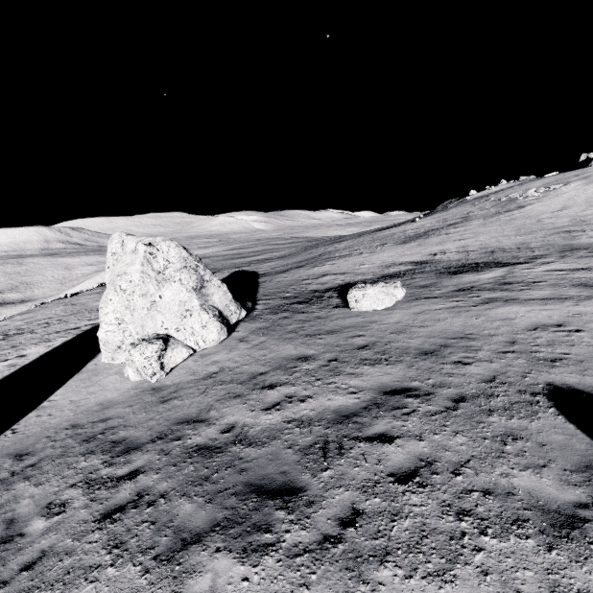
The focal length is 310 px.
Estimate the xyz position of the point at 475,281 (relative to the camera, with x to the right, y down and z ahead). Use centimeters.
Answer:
(996, -82, 1714)

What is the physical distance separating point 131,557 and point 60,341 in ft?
74.9

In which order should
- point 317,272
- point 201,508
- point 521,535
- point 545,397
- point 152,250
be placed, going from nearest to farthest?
point 521,535 → point 201,508 → point 545,397 → point 152,250 → point 317,272

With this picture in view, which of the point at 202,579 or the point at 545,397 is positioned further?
the point at 545,397

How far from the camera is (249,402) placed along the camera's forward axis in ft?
30.0

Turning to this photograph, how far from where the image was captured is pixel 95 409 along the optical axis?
1157 centimetres

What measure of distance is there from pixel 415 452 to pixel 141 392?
10.3 metres

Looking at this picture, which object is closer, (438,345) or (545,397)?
(545,397)

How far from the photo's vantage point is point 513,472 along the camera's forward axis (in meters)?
5.35

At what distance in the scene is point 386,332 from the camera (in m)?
12.2

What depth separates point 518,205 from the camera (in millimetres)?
39439

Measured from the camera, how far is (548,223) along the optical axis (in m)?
29.7

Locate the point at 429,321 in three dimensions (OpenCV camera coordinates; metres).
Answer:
(5.44, 1.05, 12.61)

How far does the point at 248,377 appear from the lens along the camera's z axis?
1082 cm

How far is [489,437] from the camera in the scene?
244 inches

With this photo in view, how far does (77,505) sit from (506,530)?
327 inches

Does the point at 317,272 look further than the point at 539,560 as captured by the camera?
Yes

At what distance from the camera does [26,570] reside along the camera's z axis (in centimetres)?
555

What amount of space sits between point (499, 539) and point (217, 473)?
5.06 meters

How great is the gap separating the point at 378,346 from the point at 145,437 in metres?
7.89

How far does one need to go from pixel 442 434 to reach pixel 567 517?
2.16 meters

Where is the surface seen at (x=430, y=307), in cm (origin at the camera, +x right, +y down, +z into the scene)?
(619, 52, 1424)

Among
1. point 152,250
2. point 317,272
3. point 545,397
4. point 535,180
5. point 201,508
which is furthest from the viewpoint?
point 535,180
